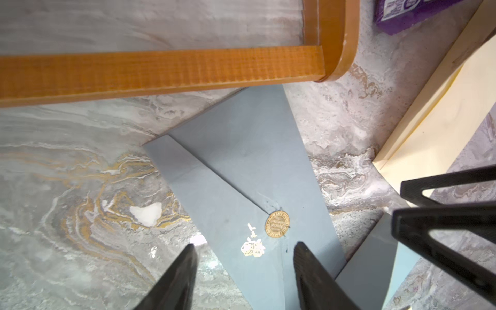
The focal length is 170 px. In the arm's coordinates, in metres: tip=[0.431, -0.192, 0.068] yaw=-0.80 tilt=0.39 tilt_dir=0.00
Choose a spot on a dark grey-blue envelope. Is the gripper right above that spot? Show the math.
Dark grey-blue envelope: at (241, 173)
Spot straight below the gripper: (228, 204)
Error right in the image ≈ 0.011 m
Error up in the image ≈ 0.024 m
Image right, in the arm's axes = (cos(yaw), sin(yaw)) = (cos(-0.80), sin(-0.80)) = (0.697, -0.717)
Image up, in the arm's axes = (-sin(yaw), cos(yaw)) = (0.717, 0.697)
Move = error right × image right + error up × image up = 0.011 × (0.697, -0.717) + 0.024 × (0.717, 0.697) = (0.025, 0.009) m
Goal = tip + move = (0.431, -0.192) + (0.025, 0.009) = (0.456, -0.183) m
Distance to move = √(0.025² + 0.009²) = 0.027 m
Lined up (within 0.02 m)? 0.027 ≥ 0.02, so no
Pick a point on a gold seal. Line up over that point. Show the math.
Gold seal: at (278, 224)
Spot straight below the gripper: (228, 204)
Error right in the image ≈ 0.046 m
Error up in the image ≈ -0.025 m
Image right, in the arm's axes = (cos(yaw), sin(yaw)) = (cos(-0.80), sin(-0.80)) = (0.697, -0.717)
Image up, in the arm's axes = (-sin(yaw), cos(yaw)) = (0.717, 0.697)
Move = error right × image right + error up × image up = 0.046 × (0.697, -0.717) + (-0.025) × (0.717, 0.697) = (0.014, -0.050) m
Goal = tip + move = (0.431, -0.192) + (0.014, -0.050) = (0.445, -0.242) m
Distance to move = √(0.014² + (-0.050)²) = 0.052 m
Lined up already (within 0.02 m)? 0.052 ≥ 0.02, so no
